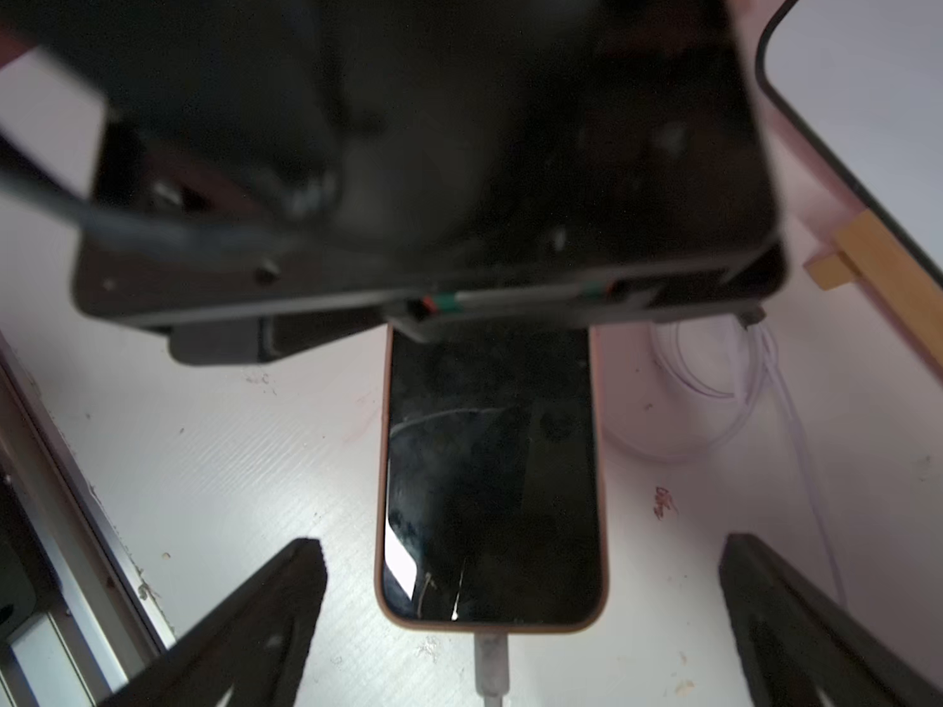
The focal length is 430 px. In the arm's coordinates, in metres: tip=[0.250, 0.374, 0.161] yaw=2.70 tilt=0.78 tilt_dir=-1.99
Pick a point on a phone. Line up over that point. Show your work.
Phone: at (488, 473)
Spot straight below the gripper: (522, 536)
Offset right in the image ≈ -0.012 m
Offset up in the image ≈ 0.018 m
Image right, in the arm's axes = (cos(yaw), sin(yaw)) = (cos(2.70), sin(2.70)) = (-0.904, 0.427)
Image up, in the arm's axes = (-sin(yaw), cos(yaw)) = (-0.427, -0.904)
Move = offset right × image right + offset up × image up = -0.012 × (-0.904, 0.427) + 0.018 × (-0.427, -0.904) = (0.003, -0.021) m
New position = tip + move = (0.250, 0.374) + (0.003, -0.021) = (0.253, 0.353) m
Distance to move = √(0.003² + (-0.021)²) = 0.021 m
Lined up already (within 0.02 m)? 0.021 ≥ 0.02, so no
